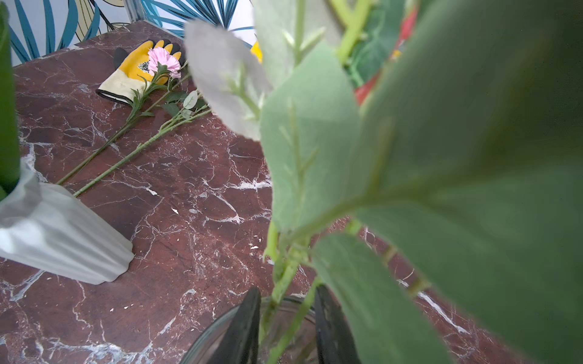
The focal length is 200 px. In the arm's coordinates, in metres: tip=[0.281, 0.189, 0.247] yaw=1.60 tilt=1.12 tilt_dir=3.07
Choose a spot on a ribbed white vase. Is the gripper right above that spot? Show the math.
Ribbed white vase: at (55, 237)
Where the gripper would land: (250, 328)
Gap right in the picture ≈ -0.181 m
Gap up in the picture ≈ 0.050 m
Picture right, in the arm's axes = (cos(yaw), sin(yaw)) = (cos(1.60), sin(1.60)) = (-0.029, 1.000)
Picture up, in the arm's axes = (-sin(yaw), cos(yaw)) = (-1.000, -0.029)
Move = gap right × picture right + gap up × picture up = -0.181 × (-0.029, 1.000) + 0.050 × (-1.000, -0.029) = (-0.045, -0.182) m
Target = tip + move = (0.281, 0.189) + (-0.045, -0.182) = (0.236, 0.007) m
Length of the move = √((-0.045)² + (-0.182)²) = 0.187 m
Lined up (within 0.02 m)? 0.187 ≥ 0.02, so no
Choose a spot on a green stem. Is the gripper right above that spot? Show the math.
Green stem: at (171, 128)
Where the gripper would land: (250, 328)
Gap right in the picture ≈ -0.196 m
Gap up in the picture ≈ 0.307 m
Picture right, in the arm's axes = (cos(yaw), sin(yaw)) = (cos(1.60), sin(1.60)) = (-0.029, 1.000)
Picture up, in the arm's axes = (-sin(yaw), cos(yaw)) = (-1.000, -0.029)
Move = gap right × picture right + gap up × picture up = -0.196 × (-0.029, 1.000) + 0.307 × (-1.000, -0.029) = (-0.301, -0.205) m
Target = tip + move = (0.281, 0.189) + (-0.301, -0.205) = (-0.020, -0.016) m
Length of the move = √((-0.301)² + (-0.205)²) = 0.364 m
Lined up (within 0.02 m)? 0.364 ≥ 0.02, so no
